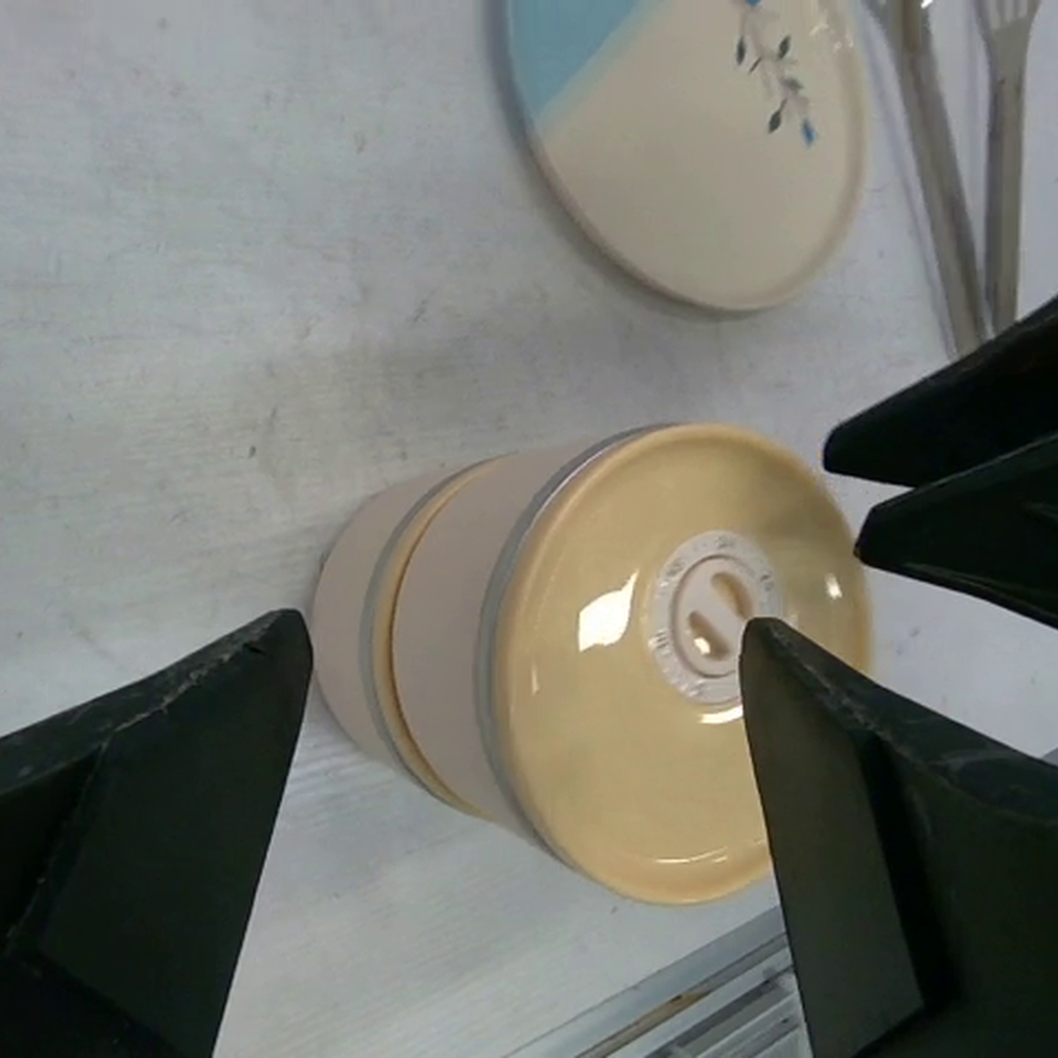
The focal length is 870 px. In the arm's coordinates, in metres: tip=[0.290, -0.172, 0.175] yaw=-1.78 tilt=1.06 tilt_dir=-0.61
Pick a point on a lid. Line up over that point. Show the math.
Lid: at (693, 530)
Going straight down, the gripper lands at: (258, 609)
Gap right in the image ≈ 0.066 m
Gap up in the image ≈ 0.021 m
Image right, in the arm's axes = (cos(yaw), sin(yaw)) = (cos(-1.78), sin(-1.78)) = (-0.208, -0.978)
Image up, in the arm's axes = (-sin(yaw), cos(yaw)) = (0.978, -0.208)
Move = gap right × image right + gap up × image up = 0.066 × (-0.208, -0.978) + 0.021 × (0.978, -0.208) = (0.007, -0.069) m
Target = tip + move = (0.290, -0.172) + (0.007, -0.069) = (0.297, -0.241) m
Length of the move = √(0.007² + (-0.069)²) = 0.069 m
Lined up before the move (within 0.02 m)? 0.069 ≥ 0.02, so no
